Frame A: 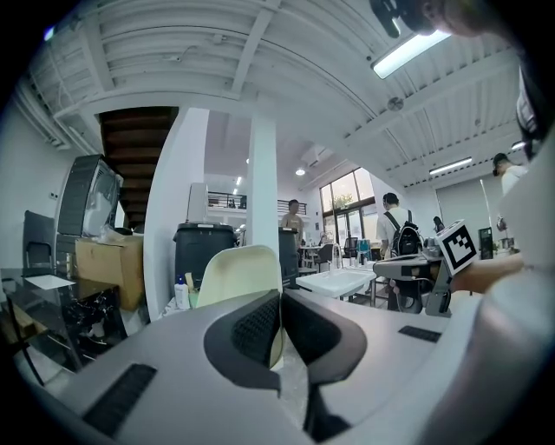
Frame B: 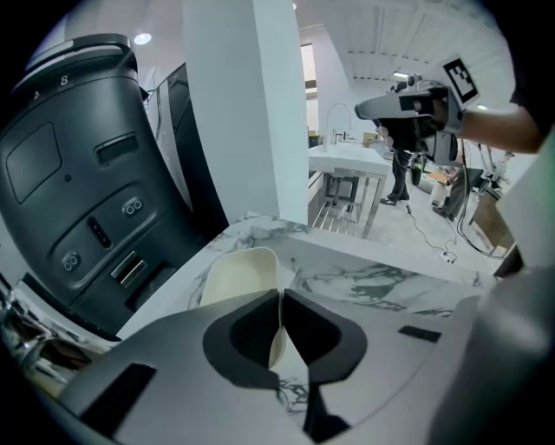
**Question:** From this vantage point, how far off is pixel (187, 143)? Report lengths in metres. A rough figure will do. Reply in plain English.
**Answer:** Measured from the camera, pixel (187, 143) is 0.5 m away.

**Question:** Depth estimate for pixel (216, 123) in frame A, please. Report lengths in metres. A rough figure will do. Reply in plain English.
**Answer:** Pixel (216, 123) in frame A appears at a camera distance of 3.1 m.

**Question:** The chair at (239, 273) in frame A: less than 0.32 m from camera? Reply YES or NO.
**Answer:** YES

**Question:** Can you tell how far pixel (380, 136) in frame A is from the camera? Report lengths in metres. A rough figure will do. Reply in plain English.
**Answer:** The scene depth at pixel (380, 136) in frame A is 1.8 m.

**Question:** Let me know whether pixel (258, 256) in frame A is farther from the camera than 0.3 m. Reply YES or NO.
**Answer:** NO

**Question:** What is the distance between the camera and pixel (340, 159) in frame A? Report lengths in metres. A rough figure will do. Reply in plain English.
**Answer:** Pixel (340, 159) in frame A sits 5.3 m from the camera.

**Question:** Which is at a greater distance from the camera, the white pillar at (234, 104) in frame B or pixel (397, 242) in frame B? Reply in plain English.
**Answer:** As for the white pillar at (234, 104) in frame B and pixel (397, 242) in frame B, the farther away is pixel (397, 242) in frame B.

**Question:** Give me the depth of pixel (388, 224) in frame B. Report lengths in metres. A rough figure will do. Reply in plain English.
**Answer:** The estimated depth of pixel (388, 224) in frame B from the camera is 1.3 m.

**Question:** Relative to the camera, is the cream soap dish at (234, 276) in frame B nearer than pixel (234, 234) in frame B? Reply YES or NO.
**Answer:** YES

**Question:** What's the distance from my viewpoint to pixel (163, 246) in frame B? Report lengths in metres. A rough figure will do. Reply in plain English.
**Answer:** The camera is separated from pixel (163, 246) in frame B by 0.3 m.

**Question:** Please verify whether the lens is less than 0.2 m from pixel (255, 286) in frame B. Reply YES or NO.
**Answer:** YES

